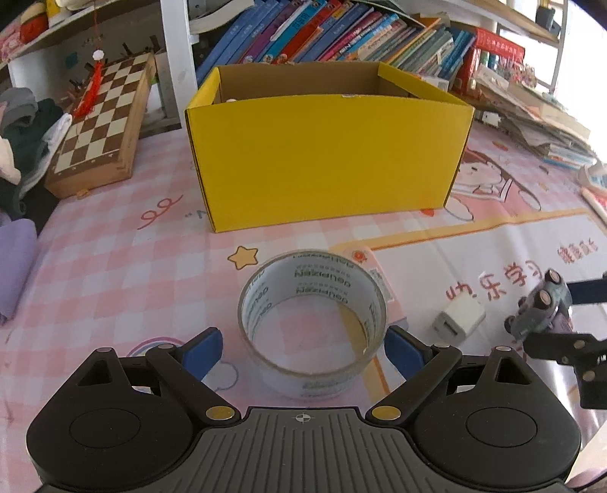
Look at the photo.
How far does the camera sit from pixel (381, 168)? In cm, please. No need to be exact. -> 23
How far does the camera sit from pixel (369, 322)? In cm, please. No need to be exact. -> 17
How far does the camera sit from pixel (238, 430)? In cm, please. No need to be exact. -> 5
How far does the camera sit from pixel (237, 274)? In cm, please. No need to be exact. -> 22
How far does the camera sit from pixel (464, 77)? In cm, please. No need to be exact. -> 51
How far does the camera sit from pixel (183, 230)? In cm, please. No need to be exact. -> 25
